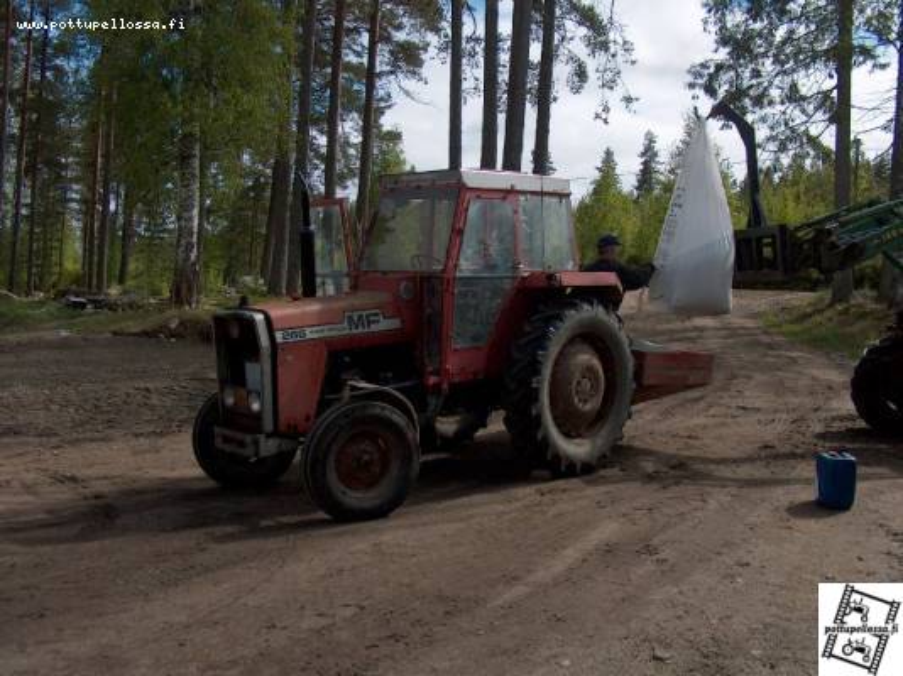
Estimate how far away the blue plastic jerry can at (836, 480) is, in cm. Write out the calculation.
Endpoints: (836, 450), (836, 510)
Real span ≈ 41.1 cm
Span in the image = 510 − 450 = 60 px
Focal length ≈ 920 px
Distance = focal length × real span ÷ span in the image = 920 × 41.1 ÷ 60 = 630.2 cm
